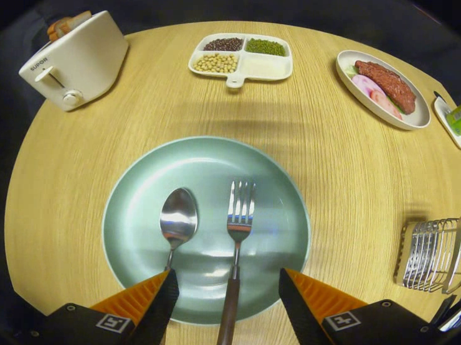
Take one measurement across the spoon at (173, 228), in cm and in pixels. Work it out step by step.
Actual size ≈ 3.7 cm
Edges: (161, 230), (197, 226)
Size in pixels = √((197 - 161)² + (230 - 226)²) = 36 px
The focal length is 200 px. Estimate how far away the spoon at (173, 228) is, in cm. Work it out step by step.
Depth = focal length · actual size / size in pixels = 200 · 3.7 / 36 = 20.6 cm
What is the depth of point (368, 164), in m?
0.217
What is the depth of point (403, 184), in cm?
20.8
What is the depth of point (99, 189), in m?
0.223
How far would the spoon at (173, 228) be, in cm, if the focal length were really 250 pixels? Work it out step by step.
Depth = focal length · actual size / size in pixels = 250 · 3.7 / 36 = 25.7 cm
